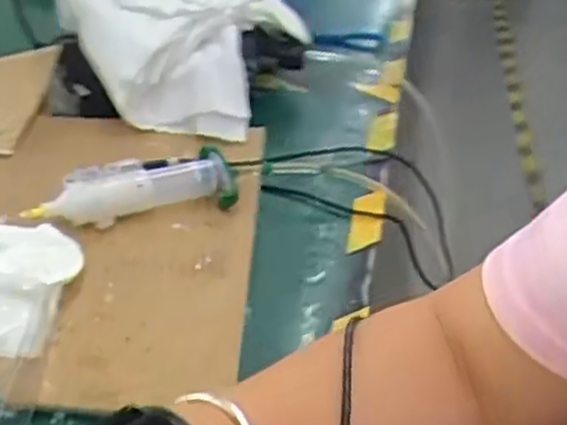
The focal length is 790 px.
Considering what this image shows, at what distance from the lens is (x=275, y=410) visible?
348 millimetres

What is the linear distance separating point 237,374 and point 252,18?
38.3 centimetres

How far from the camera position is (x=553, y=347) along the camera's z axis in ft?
1.10

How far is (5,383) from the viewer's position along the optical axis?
39.4 cm

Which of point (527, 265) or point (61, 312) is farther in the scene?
point (61, 312)

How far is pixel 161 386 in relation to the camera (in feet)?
1.35

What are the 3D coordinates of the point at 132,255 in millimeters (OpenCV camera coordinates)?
(-97, 27, 507)

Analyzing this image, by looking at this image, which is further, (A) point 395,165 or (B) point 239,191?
(A) point 395,165

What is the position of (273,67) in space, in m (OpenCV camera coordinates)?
(-0.010, -0.137, 0.748)

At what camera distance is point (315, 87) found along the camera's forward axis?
0.81 m

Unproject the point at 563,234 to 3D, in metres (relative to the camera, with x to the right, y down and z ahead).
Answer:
(0.116, 0.009, 0.334)

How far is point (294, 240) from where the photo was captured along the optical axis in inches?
21.91

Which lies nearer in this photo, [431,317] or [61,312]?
[431,317]

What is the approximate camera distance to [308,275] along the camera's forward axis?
520 mm

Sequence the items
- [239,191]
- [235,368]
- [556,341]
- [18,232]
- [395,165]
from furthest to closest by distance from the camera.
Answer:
1. [395,165]
2. [239,191]
3. [18,232]
4. [235,368]
5. [556,341]

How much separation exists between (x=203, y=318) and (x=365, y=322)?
12.5cm

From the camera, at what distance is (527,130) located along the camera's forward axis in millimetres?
2490

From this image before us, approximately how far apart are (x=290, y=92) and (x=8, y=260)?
0.39m

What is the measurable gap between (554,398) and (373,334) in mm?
85

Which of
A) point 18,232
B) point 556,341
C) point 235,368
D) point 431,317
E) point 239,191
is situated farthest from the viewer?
point 239,191

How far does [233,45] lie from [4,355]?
36.4 centimetres

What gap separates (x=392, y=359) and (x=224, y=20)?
400 millimetres

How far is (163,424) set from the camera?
296mm
